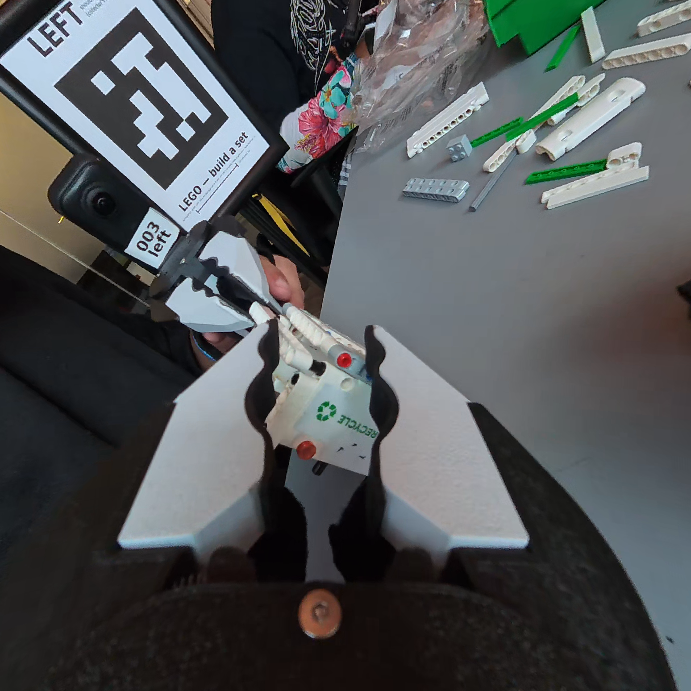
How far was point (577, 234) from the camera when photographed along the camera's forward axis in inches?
8.55

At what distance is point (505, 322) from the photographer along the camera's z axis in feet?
0.70

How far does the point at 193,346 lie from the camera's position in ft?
1.39

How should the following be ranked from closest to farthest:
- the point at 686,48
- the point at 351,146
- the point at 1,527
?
the point at 1,527 → the point at 686,48 → the point at 351,146

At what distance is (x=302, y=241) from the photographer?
1.26m

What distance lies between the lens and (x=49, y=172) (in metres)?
1.66

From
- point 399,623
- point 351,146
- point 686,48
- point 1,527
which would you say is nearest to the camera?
point 399,623

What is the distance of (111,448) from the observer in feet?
0.91

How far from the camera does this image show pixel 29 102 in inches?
16.26

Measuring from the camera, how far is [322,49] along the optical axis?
91.1 centimetres

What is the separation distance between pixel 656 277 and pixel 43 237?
2.10 m

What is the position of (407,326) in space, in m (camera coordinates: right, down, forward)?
(0.045, -0.012, 0.268)

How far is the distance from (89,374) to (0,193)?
5.986 ft

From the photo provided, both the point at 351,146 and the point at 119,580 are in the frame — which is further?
the point at 351,146

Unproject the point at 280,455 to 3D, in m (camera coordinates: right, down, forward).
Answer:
(-0.059, 0.102, 0.320)

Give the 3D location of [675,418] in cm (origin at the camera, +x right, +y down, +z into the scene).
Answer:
(12.3, 2.8, 14.0)

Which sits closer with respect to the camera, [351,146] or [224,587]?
[224,587]

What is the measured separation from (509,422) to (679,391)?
62 millimetres

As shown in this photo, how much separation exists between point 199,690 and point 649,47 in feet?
1.26

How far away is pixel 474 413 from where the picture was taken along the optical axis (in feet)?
0.30

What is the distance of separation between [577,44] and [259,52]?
761mm

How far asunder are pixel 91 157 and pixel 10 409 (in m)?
0.18

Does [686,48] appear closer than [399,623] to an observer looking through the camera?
No
